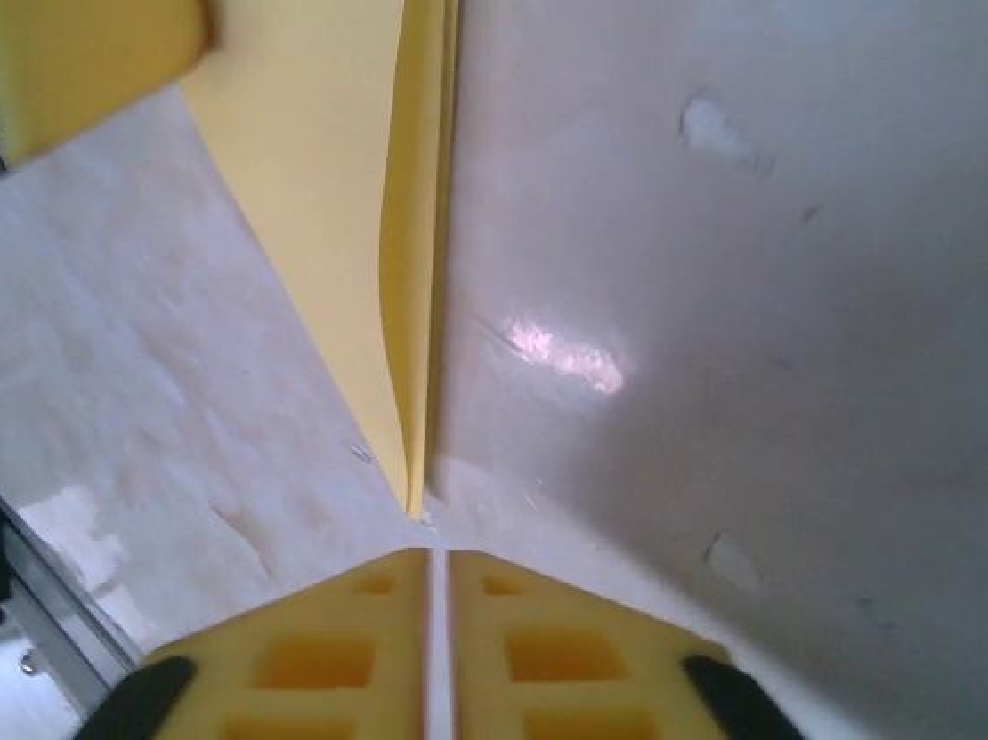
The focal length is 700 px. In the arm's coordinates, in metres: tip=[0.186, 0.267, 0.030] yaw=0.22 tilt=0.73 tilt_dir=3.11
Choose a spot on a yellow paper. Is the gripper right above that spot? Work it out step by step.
Yellow paper: pixel (315, 100)
Where the gripper would land: (533, 515)
Offset right in the image ≈ -0.044 m
Offset up in the image ≈ 0.062 m
Image right, in the arm's axes = (cos(yaw), sin(yaw)) = (cos(0.22), sin(0.22)) = (0.976, 0.218)
Image up, in the arm's axes = (-sin(yaw), cos(yaw)) = (-0.218, 0.976)
Move = offset right * image right + offset up * image up = -0.044 * (0.976, 0.218) + 0.062 * (-0.218, 0.976) = (-0.056, 0.051) m
New position = tip + move = (0.186, 0.267) + (-0.056, 0.051) = (0.130, 0.318) m
Distance to move = sqrt((-0.056)^2 + 0.051^2) = 0.076 m
Lined up (within 0.02 m)? 0.076 >= 0.02, so no
